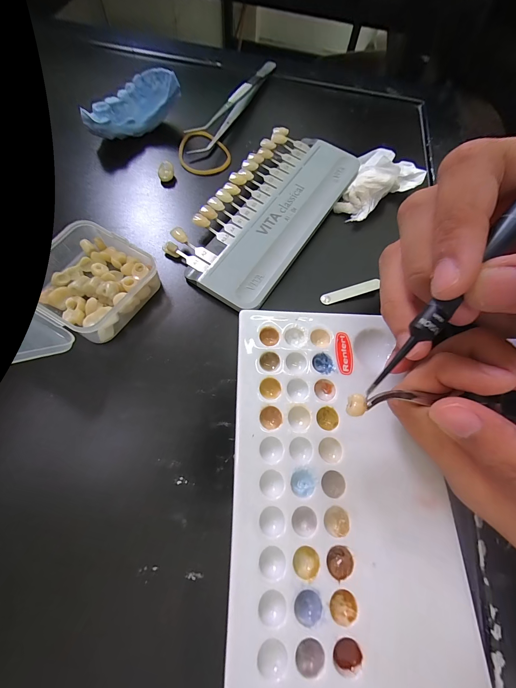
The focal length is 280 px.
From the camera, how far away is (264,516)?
0.373 ft

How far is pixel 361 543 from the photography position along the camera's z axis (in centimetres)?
11.1

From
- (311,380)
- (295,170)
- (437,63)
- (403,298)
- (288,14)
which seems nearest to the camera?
(403,298)

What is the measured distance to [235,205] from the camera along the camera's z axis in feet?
0.60

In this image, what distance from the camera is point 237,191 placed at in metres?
0.18

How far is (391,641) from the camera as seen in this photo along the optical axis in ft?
0.33

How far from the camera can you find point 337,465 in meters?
0.12

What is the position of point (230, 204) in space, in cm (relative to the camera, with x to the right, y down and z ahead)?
(-1.8, -9.1, 18.0)

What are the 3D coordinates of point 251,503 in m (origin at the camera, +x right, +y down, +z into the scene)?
(-0.003, 0.066, 0.114)

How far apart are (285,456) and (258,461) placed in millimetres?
12

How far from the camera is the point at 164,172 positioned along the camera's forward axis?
0.19 metres

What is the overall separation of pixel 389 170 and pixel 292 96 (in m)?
0.15

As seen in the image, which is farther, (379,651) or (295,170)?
(295,170)

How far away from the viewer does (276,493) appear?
117 mm

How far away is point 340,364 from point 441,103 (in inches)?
11.79

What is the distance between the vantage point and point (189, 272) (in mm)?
164

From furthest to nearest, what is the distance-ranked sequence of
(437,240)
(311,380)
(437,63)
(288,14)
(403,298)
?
(437,63) > (288,14) > (311,380) > (403,298) > (437,240)

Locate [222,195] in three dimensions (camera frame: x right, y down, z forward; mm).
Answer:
(-23, -96, 179)

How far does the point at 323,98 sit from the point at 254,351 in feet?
0.88

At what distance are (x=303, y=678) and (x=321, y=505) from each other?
53mm

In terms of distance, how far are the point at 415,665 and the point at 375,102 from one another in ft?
1.21

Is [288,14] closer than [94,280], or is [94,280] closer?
[94,280]

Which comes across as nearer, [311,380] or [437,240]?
[437,240]
